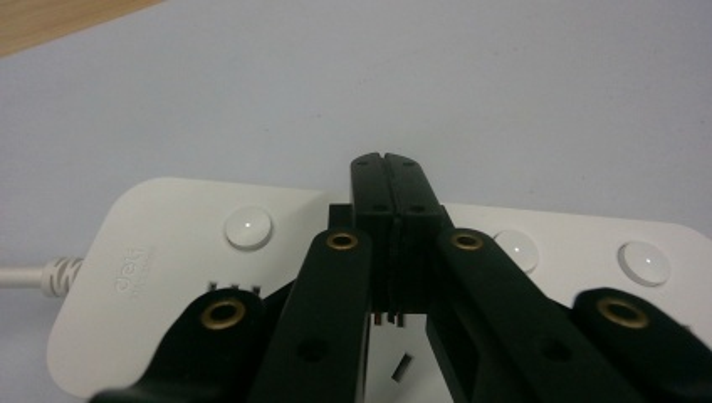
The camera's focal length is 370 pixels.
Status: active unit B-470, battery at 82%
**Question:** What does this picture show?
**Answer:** A black robotic gripper is positioned over a white power strip lying on a pale surface.

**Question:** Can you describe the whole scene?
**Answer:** A black gripper with brass-coloured rings at its joints reaches in from the bottom of the view, its jaws closed together. Beneath it is a white power strip with round buttons and a white cable leaving on the left. The strip rests on a plain, pale grey surface, with a bit of wood-coloured surface in the top left corner.

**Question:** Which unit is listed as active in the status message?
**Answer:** B-470

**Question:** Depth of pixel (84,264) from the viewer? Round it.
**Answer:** 4 inches

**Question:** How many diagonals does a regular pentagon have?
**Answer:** Five

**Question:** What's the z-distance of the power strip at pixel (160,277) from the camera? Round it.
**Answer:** 4 inches

